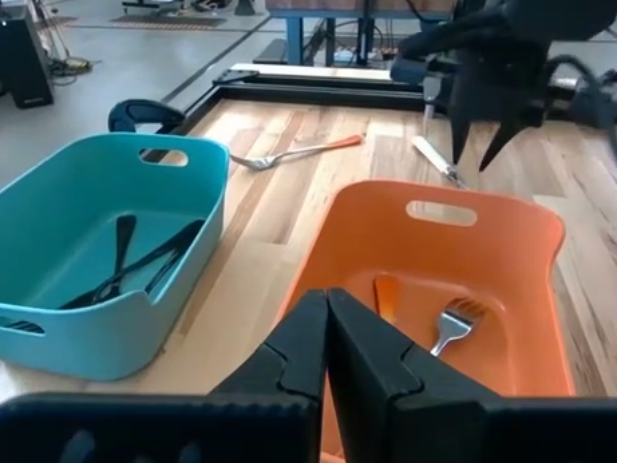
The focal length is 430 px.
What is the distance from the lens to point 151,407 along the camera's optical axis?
3.4 centimetres

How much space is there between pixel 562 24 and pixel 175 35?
195.41 inches

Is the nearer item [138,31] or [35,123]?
[35,123]

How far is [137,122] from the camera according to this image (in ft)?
1.80

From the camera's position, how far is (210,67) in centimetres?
360.7

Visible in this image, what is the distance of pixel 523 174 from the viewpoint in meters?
0.48

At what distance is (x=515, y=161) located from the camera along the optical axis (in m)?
0.51

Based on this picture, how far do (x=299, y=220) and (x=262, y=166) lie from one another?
4.44 inches

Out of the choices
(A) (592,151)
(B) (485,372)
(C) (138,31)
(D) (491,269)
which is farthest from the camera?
(C) (138,31)

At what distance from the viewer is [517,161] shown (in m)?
0.51

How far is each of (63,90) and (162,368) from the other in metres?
3.70

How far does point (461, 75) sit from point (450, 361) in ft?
0.73

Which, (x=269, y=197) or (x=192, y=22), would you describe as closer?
(x=269, y=197)

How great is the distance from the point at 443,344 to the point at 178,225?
0.818 ft

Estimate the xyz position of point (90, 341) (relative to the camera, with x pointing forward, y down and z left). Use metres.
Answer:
(0.230, 0.060, 0.119)

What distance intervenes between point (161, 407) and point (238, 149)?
20.48 inches

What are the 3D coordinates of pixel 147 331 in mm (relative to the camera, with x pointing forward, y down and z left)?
(254, 60, 96)

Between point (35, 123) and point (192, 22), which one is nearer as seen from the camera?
point (35, 123)

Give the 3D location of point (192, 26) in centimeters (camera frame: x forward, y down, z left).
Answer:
(487.5, -234.3, 133.1)

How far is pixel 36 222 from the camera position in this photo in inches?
12.94

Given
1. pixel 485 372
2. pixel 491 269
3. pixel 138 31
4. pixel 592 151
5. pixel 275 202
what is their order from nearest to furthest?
1. pixel 485 372
2. pixel 491 269
3. pixel 275 202
4. pixel 592 151
5. pixel 138 31

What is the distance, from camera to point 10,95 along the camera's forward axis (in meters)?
3.20

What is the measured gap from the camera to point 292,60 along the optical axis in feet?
5.54
